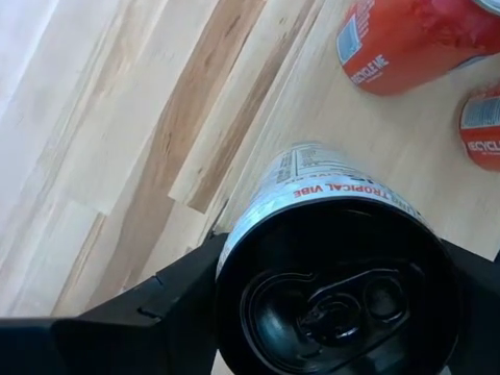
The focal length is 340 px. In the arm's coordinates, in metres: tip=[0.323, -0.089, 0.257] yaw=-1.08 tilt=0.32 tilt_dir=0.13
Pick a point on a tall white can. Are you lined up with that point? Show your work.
Tall white can: at (318, 181)
Going straight down, the gripper lands at: (325, 249)
Error right in the image ~ -0.007 m
Error up in the image ~ 0.022 m
Image right, in the arm's axes = (cos(yaw), sin(yaw)) = (cos(-1.08), sin(-1.08)) = (0.471, -0.882)
Image up, in the arm's axes = (-sin(yaw), cos(yaw)) = (0.882, 0.471)
Move = error right * image right + error up * image up = -0.007 * (0.471, -0.882) + 0.022 * (0.882, 0.471) = (0.016, 0.017) m
Goal = tip + move = (0.323, -0.089) + (0.016, 0.017) = (0.339, -0.072) m
Distance to move = sqrt(0.016**2 + 0.017**2) = 0.023 m
Lined up (within 0.02 m)? 0.023 >= 0.02, so no
